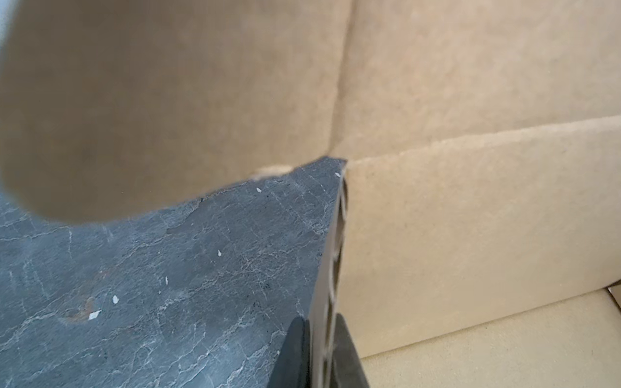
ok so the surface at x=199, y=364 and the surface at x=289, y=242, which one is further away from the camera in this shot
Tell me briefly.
Farther: the surface at x=289, y=242
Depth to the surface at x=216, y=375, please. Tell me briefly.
Roughly 9.1 in from the viewpoint.
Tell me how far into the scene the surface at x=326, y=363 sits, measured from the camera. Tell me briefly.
Roughly 2.7 in from the viewpoint.
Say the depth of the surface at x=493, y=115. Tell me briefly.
Approximately 2.1 in.
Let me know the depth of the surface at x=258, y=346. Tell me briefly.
9.5 in, roughly.
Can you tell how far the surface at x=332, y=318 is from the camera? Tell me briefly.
Maybe 3.0 in.
